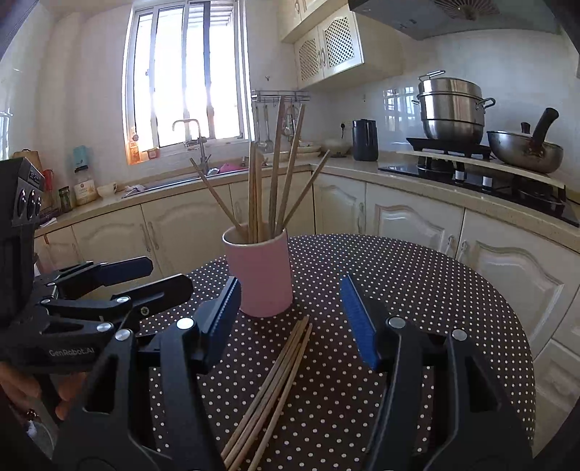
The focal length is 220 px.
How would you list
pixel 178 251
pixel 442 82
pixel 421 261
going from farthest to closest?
pixel 178 251 → pixel 442 82 → pixel 421 261

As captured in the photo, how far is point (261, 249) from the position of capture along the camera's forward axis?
0.798 ft

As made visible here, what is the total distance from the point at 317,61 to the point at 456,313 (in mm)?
1559

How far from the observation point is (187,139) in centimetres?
136.8

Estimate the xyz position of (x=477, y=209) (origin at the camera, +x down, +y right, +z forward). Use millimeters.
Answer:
(-34, 460, 406)

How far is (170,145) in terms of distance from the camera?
1327 millimetres

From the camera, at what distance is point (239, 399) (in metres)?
0.16

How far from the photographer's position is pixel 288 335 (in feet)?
0.80

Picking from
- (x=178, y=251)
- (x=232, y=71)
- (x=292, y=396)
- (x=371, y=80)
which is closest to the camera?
(x=292, y=396)

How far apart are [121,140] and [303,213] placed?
129.5cm

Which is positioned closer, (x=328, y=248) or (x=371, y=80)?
(x=328, y=248)

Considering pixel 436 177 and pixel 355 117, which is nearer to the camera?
pixel 436 177

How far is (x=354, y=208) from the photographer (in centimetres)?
89.8

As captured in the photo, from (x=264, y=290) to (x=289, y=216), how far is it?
0.10m

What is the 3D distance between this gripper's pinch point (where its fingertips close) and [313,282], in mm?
223

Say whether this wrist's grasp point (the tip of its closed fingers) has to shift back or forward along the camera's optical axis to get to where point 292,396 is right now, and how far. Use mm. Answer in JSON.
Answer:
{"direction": "forward", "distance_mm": 35}

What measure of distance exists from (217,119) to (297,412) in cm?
169.7

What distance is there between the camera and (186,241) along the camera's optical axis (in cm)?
95.8

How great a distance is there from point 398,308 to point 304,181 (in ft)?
3.08

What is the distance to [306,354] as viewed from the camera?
21.4 cm

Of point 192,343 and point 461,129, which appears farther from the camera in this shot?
point 461,129

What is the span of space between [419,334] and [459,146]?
0.80m

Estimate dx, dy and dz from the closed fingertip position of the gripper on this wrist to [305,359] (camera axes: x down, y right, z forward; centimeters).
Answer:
(11.0, 1.5, 7.9)

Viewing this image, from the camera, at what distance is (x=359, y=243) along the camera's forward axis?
0.45 m

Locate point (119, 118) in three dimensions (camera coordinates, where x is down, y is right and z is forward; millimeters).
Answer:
(-698, -1144, 1033)

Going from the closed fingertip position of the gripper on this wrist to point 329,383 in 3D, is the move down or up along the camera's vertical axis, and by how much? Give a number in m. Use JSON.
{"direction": "down", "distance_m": 0.121}

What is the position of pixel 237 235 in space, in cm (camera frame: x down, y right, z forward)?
(1.7, -7.2, 29.6)
